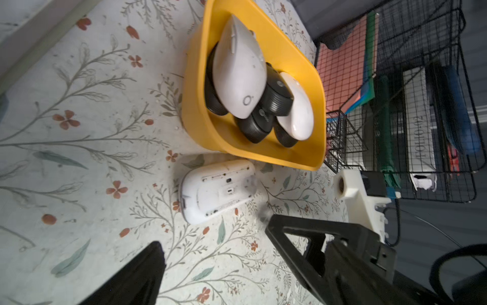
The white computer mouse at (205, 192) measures 2.0 inches across.
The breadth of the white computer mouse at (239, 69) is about 2.3 inches.
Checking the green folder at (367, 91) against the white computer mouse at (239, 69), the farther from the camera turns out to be the green folder.
